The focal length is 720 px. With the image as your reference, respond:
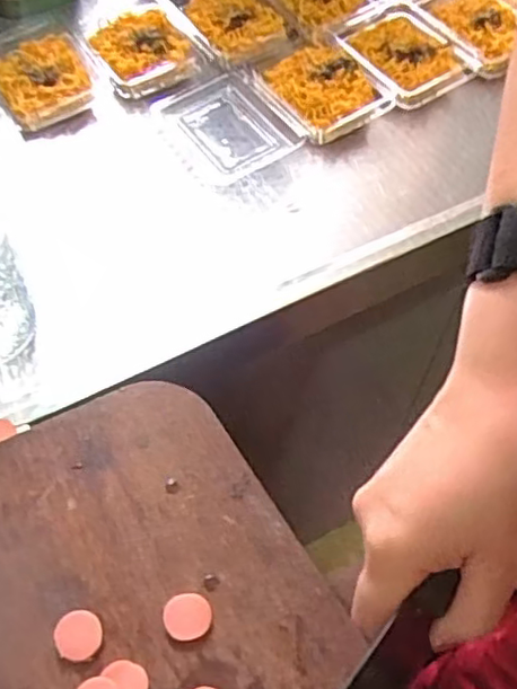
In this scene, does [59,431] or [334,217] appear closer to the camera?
[59,431]

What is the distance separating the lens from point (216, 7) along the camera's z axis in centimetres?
68.7

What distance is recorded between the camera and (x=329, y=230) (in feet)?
1.829

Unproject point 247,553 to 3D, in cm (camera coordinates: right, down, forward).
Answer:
(-0.6, 10.8, 37.0)

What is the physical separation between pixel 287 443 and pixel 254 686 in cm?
80.0

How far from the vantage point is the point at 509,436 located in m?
0.249

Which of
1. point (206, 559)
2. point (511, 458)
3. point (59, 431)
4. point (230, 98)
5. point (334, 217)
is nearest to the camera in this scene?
point (511, 458)

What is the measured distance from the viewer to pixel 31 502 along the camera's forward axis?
1.253 ft

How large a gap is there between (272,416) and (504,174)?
858mm

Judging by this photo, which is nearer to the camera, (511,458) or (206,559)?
(511,458)

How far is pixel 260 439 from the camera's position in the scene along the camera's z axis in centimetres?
111.7

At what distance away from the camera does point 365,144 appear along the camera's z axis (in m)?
0.620

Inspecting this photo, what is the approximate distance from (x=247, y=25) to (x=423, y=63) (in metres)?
0.162

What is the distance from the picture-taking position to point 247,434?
1108 mm

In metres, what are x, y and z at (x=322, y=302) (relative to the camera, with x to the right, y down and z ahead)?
(0.046, -0.030, 0.524)

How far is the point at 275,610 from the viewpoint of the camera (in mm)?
354

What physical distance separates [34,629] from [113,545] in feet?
0.179

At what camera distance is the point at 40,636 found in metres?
0.339

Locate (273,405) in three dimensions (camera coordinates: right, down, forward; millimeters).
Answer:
(23, 93, 1104)

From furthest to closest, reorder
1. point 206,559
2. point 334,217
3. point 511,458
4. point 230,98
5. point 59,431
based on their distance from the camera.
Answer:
point 230,98, point 334,217, point 59,431, point 206,559, point 511,458

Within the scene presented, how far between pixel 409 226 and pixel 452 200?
0.157 feet

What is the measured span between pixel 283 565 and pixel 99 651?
0.323 ft

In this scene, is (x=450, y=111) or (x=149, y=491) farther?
(x=450, y=111)
